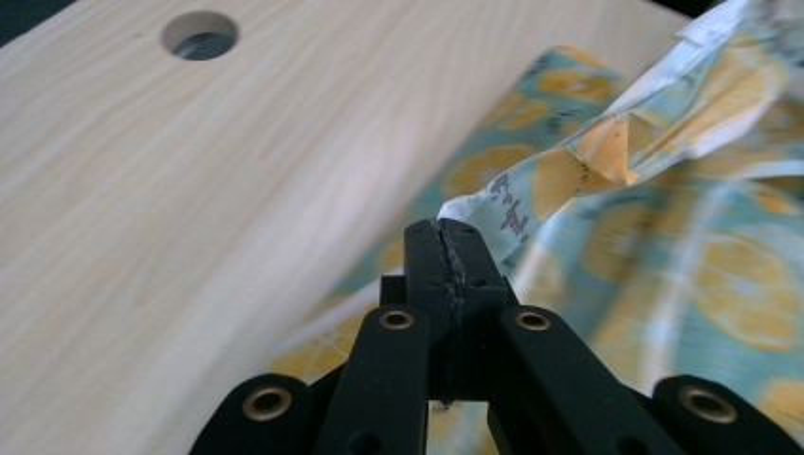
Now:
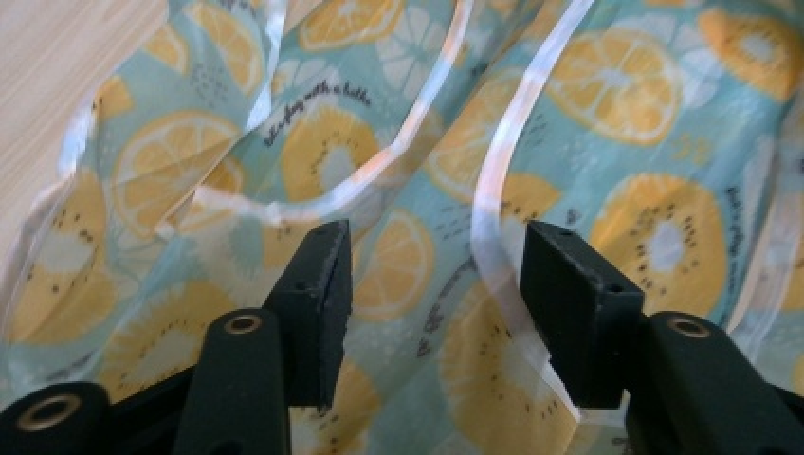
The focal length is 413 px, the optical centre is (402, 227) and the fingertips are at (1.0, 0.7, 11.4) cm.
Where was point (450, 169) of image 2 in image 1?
[614, 365]
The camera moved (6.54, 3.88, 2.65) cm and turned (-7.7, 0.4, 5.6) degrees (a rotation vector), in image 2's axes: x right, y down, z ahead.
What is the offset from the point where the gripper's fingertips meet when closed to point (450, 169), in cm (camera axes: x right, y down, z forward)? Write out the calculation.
Match in image 1: (614, 365)
Lens distortion: small
With the camera's turn undone = (614, 365) rotated by (7.7, -0.4, -5.6) degrees = (613, 285)
Shift in x = 613 - 450 = 163 px
Pixels from centre = 613 - 402 = 211 px
Depth = (focal length * move right - pixels from centre * move ahead) / shift = (413 * 6.54 - 211 * 2.65) / 163 = (2701.02 - 559.15) / 163 = 2141.87 / 163 = 13.1 cm
Right of the camera = (x - centre x) * depth / focal length = (450 - 402) * 13.1 / 413 = 1.5 cm
Down from the camera = (y - centre y) * depth / focal length = (169 - 227) * 13.1 / 413 = -1.8 cm
Offset = (right, down, depth) - fingertips = (1.5, -1.8, 13.1) - (1.0, 0.7, 11.4) = (0.5, -2.5, 1.7) cm
Is that point where the fingertips would close? no
